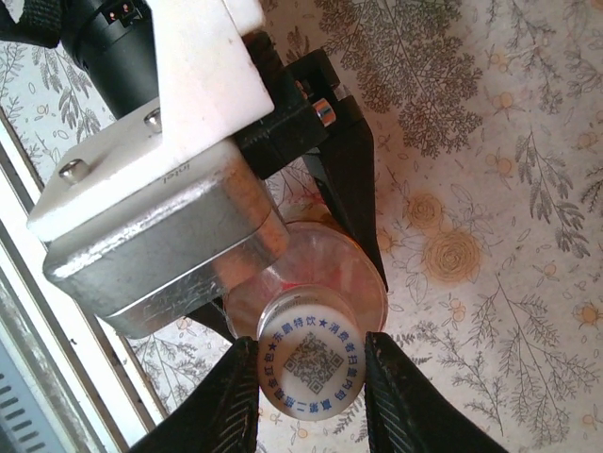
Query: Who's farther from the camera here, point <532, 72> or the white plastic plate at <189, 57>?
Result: Point <532, 72>
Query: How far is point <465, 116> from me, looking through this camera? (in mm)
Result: 267 mm
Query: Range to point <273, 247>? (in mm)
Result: 73 mm
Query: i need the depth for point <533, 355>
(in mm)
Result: 290 mm
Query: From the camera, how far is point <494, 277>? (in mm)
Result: 282 mm
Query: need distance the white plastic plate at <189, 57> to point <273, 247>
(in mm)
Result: 37 mm
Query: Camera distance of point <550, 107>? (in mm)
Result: 265 mm
